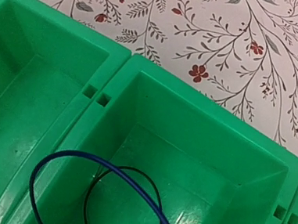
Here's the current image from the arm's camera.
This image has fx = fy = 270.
[request] Depth reading at the surface at (230, 76) (cm)? A rough figure will do.
[reply] roughly 24 cm
[request] What distance separates the surface at (78, 85) from the surface at (183, 208) (cm)? A rough figure will do.
[reply] roughly 13 cm
[request] how far the surface at (230, 76) from the surface at (242, 153)
I need it in cm. A rough figure will do.
[reply] roughly 11 cm
[request] Give the depth of the surface at (78, 85) relative to the camera. I need it in cm. A rough figure will do.
[reply] roughly 23 cm
[request] How much depth separates the surface at (242, 153) from the surface at (72, 1) (cm)? A rough figure will do.
[reply] roughly 12 cm
